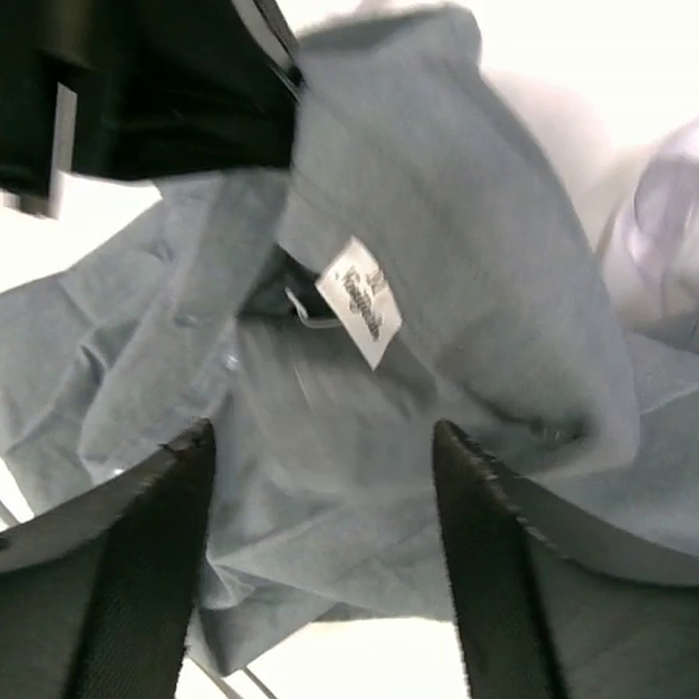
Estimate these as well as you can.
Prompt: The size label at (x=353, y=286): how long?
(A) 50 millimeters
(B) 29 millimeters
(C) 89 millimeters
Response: (B)

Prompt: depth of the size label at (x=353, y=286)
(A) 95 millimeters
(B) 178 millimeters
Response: (B)

